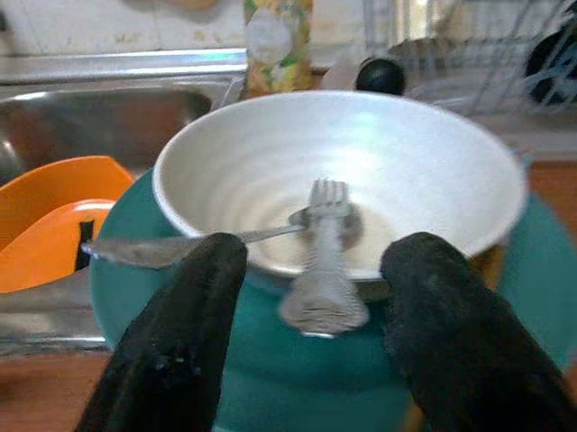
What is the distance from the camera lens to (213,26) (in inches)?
21.51

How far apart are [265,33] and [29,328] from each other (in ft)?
1.245

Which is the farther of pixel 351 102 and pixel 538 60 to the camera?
pixel 538 60

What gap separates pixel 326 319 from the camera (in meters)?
0.104

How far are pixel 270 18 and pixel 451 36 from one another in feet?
0.700

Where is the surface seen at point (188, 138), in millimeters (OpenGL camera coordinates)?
(-55, 42, -204)

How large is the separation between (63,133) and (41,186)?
0.380 feet

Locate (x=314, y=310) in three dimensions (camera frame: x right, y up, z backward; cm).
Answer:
(0.8, -2.9, -10.6)

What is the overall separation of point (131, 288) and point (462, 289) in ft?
0.502

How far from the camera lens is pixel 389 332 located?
85 mm

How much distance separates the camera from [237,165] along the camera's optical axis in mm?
229

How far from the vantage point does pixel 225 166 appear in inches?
8.77

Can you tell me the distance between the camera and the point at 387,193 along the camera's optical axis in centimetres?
22.8

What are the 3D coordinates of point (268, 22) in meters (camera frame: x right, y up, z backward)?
(-0.022, 0.222, -0.422)

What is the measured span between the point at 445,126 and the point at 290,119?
0.317 feet

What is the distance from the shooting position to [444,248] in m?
0.087

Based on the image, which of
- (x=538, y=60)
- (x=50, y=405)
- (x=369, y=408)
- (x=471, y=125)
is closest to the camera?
(x=369, y=408)

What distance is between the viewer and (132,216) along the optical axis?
0.215 metres

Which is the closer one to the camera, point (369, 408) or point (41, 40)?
point (369, 408)

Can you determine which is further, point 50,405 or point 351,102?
point 351,102

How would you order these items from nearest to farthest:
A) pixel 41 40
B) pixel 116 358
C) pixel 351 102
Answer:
pixel 116 358 → pixel 351 102 → pixel 41 40

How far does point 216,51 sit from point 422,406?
0.573m

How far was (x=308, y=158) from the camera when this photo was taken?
9.78 inches
